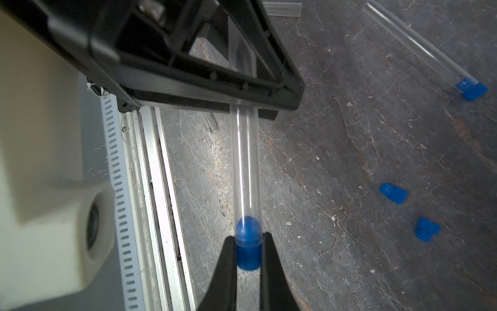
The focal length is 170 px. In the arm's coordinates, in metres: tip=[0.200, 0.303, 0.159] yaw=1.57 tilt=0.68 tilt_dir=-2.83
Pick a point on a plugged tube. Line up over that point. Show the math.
Plugged tube: at (244, 113)
Where the gripper would land: (245, 250)
Error right in the picture ~ 0.002 m
Error up in the picture ~ 0.067 m
Picture right, in the arm's axes = (cos(yaw), sin(yaw)) = (cos(1.57), sin(1.57)) = (0.001, 1.000)
Picture up, in the arm's axes = (-sin(yaw), cos(yaw)) = (-1.000, 0.001)
Move = error right * picture right + error up * picture up = 0.002 * (0.001, 1.000) + 0.067 * (-1.000, 0.001) = (-0.067, 0.002) m
Target = tip + move = (0.200, 0.303) + (-0.067, 0.002) = (0.133, 0.305) m
Length of the move = sqrt((-0.067)**2 + 0.002**2) = 0.067 m
Already lined up (within 0.02 m)? 0.067 >= 0.02, so no
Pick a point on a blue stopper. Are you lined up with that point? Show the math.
Blue stopper: at (396, 193)
Where the gripper would land: (245, 250)
Error right in the picture ~ 0.138 m
Error up in the picture ~ 0.025 m
Picture right, in the arm's axes = (cos(yaw), sin(yaw)) = (cos(1.57), sin(1.57)) = (0.001, 1.000)
Picture up, in the arm's axes = (-sin(yaw), cos(yaw)) = (-1.000, 0.001)
Move = error right * picture right + error up * picture up = 0.138 * (0.001, 1.000) + 0.025 * (-1.000, 0.001) = (-0.025, 0.138) m
Target = tip + move = (0.200, 0.303) + (-0.025, 0.138) = (0.175, 0.441) m
Length of the move = sqrt((-0.025)**2 + 0.138**2) = 0.140 m
Lined up (within 0.02 m)? 0.140 >= 0.02, so no
